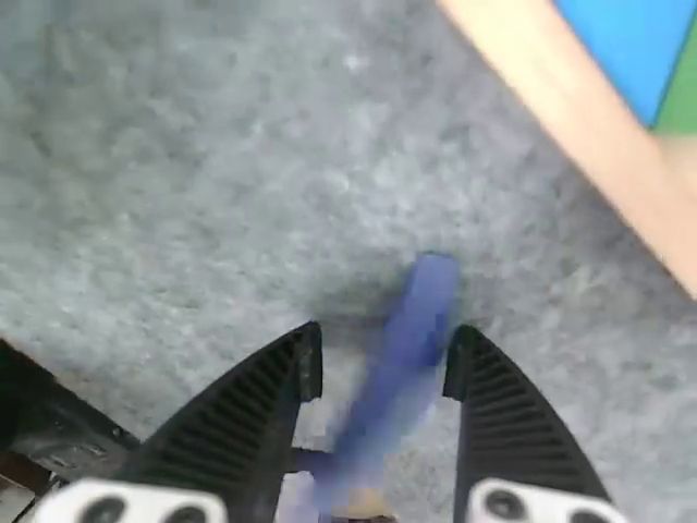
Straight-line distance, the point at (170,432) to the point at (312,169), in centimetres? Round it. 5 centimeters
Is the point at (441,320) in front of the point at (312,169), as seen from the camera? no
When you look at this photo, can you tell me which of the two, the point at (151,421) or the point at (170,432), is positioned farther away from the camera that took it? the point at (151,421)
